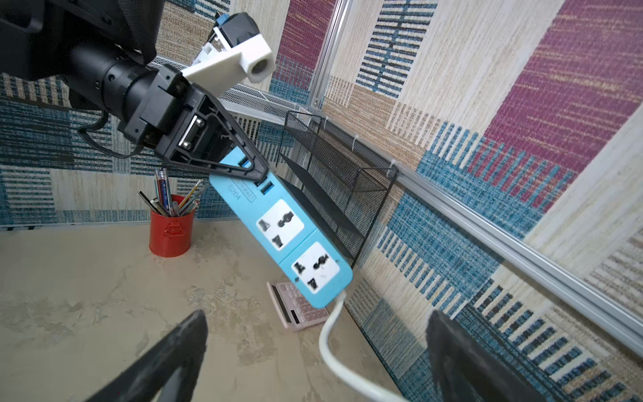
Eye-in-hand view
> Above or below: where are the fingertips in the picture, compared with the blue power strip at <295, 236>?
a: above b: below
b: below
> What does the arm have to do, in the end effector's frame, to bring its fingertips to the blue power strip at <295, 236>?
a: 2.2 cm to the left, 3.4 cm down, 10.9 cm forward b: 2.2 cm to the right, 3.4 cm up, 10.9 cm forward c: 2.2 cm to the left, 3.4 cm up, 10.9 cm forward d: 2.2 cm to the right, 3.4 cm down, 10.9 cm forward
a: 2.2 cm to the left, 3.4 cm down, 10.9 cm forward
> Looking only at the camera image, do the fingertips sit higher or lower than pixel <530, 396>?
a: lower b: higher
b: higher
